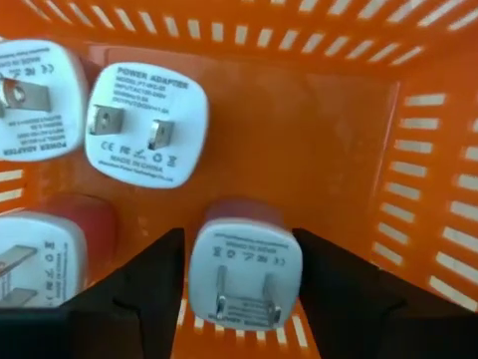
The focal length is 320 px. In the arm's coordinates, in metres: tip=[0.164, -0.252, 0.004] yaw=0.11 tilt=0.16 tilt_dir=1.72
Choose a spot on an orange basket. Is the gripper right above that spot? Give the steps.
Orange basket: pixel (364, 89)
Where the gripper would land: (236, 238)
Offset right in the image ≈ 0.043 m
Offset up in the image ≈ 0.050 m
Image right, in the arm's axes = (cos(yaw), sin(yaw)) = (cos(0.11), sin(0.11)) = (0.994, 0.110)
Image up, in the arm's axes = (-sin(yaw), cos(yaw)) = (-0.110, 0.994)
Move = offset right × image right + offset up × image up = 0.043 × (0.994, 0.110) + 0.050 × (-0.110, 0.994) = (0.037, 0.054) m
Goal = tip + move = (0.164, -0.252) + (0.037, 0.054) = (0.201, -0.198) m
Length of the move = √(0.037² + 0.054²) = 0.065 m
Lined up (within 0.02 m)? 0.065 ≥ 0.02, so no
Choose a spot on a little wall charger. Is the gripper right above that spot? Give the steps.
Little wall charger: pixel (147, 111)
Where the gripper would land: (236, 238)
Offset right in the image ≈ -0.024 m
Offset up in the image ≈ 0.042 m
Image right, in the arm's axes = (cos(yaw), sin(yaw)) = (cos(0.11), sin(0.11)) = (0.994, 0.110)
Image up, in the arm's axes = (-sin(yaw), cos(yaw)) = (-0.110, 0.994)
Move = offset right × image right + offset up × image up = -0.024 × (0.994, 0.110) + 0.042 × (-0.110, 0.994) = (-0.028, 0.039) m
Goal = tip + move = (0.164, -0.252) + (-0.028, 0.039) = (0.136, -0.213) m
Length of the move = √((-0.028)² + 0.039²) = 0.048 m
Lined up (within 0.02 m)? 0.048 ≥ 0.02, so no
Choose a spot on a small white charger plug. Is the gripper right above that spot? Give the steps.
Small white charger plug: pixel (21, 99)
Where the gripper would land: (236, 238)
Offset right in the image ≈ -0.049 m
Offset up in the image ≈ 0.045 m
Image right, in the arm's axes = (cos(yaw), sin(yaw)) = (cos(0.11), sin(0.11)) = (0.994, 0.110)
Image up, in the arm's axes = (-sin(yaw), cos(yaw)) = (-0.110, 0.994)
Move = offset right × image right + offset up × image up = -0.049 × (0.994, 0.110) + 0.045 × (-0.110, 0.994) = (-0.054, 0.039) m
Goal = tip + move = (0.164, -0.252) + (-0.054, 0.039) = (0.110, -0.213) m
Length of the move = √((-0.054)² + 0.039²) = 0.067 m
Lined up (within 0.02 m)? 0.067 ≥ 0.02, so no
